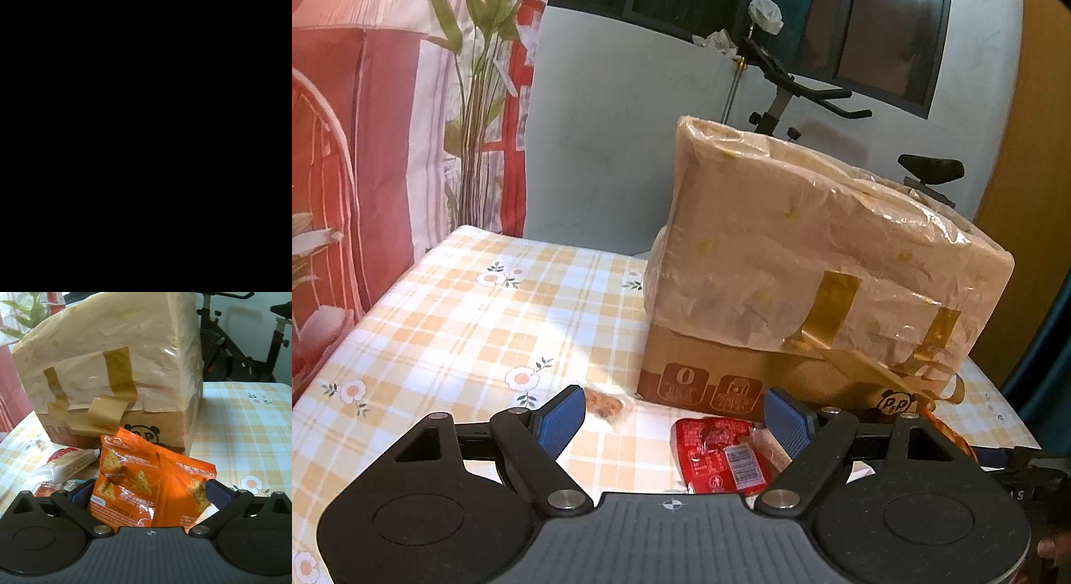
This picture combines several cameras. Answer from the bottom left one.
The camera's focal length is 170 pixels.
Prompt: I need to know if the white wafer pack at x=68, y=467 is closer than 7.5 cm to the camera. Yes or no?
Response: No

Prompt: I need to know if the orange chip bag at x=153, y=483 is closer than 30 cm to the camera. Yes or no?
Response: Yes

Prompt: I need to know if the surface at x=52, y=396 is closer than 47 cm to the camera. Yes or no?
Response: Yes

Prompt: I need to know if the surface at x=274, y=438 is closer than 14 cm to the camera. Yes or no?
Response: No

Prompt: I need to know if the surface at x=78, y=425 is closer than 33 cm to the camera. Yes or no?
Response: Yes

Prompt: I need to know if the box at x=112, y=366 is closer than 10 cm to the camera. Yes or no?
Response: No

